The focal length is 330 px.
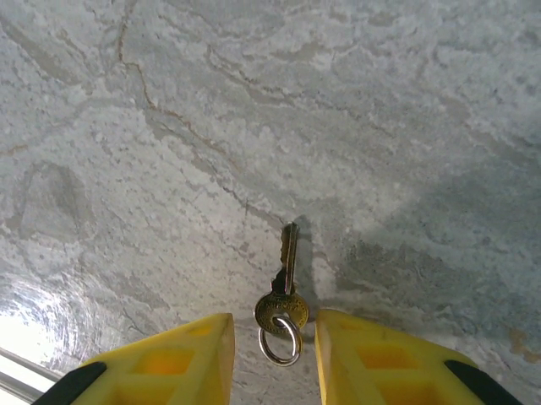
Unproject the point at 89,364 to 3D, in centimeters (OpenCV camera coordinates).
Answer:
(-3.6, 3.2, 6.4)

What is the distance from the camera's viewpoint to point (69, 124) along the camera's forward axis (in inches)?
4.21

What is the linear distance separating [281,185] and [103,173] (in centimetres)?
6.0

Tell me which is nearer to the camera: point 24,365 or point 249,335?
point 249,335

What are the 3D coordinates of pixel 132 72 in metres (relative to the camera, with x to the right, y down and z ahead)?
(-0.042, -0.039, 0.098)

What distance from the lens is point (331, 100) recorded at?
0.277 feet

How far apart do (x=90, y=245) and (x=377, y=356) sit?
98 millimetres

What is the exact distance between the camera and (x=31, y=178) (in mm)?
116

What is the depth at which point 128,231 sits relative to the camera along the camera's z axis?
0.11 metres

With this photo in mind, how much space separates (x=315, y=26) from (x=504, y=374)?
103mm

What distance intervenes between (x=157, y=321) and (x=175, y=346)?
0.05 meters

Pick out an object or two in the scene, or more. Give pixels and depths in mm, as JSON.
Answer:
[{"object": "small silvery key", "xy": [289, 266], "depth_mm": 94}, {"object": "grey marbled table", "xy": [356, 101], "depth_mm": 83}]

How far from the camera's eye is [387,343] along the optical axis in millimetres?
71

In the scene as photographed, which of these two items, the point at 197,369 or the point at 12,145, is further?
the point at 12,145

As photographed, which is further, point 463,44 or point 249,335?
point 249,335

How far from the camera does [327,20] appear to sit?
0.08m

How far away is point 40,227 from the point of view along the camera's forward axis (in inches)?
4.68

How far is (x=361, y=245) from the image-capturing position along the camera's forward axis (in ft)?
0.29
